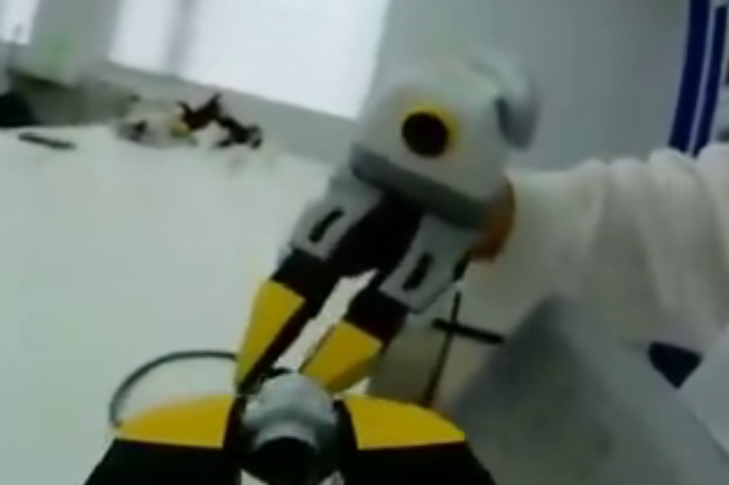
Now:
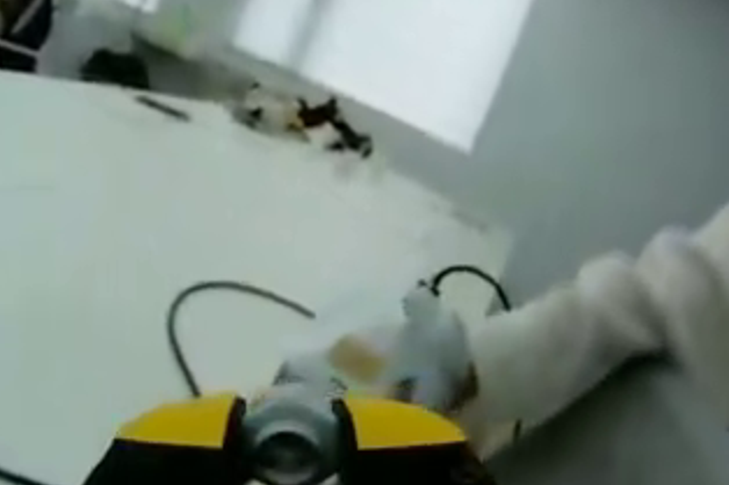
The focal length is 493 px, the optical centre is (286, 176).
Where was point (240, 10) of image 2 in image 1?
[111, 25]
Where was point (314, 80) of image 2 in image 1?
[195, 81]
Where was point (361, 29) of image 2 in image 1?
[232, 21]
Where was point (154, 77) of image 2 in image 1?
[36, 111]
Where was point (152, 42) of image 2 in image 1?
[30, 75]
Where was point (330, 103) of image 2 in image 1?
[213, 101]
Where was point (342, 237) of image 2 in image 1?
[241, 234]
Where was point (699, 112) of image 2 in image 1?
[587, 38]
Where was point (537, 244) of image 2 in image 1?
hidden
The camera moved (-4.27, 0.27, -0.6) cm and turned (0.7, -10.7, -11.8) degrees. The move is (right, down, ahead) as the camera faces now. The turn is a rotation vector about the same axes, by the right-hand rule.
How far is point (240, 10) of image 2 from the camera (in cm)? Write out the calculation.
Same point in image 1: (111, 25)
Lens distortion: too large to triangulate
Depth ≈ 291.7 cm
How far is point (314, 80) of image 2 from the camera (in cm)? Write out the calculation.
Same point in image 1: (195, 81)
Lens distortion: small
Corrected for the turn = (195, 81) rotated by (-0.7, 10.7, 11.8) degrees = (308, 81)
Parallax in x = 308 − 314 = -6 px, too small to triangulate
Depth ≈ 272.8 cm
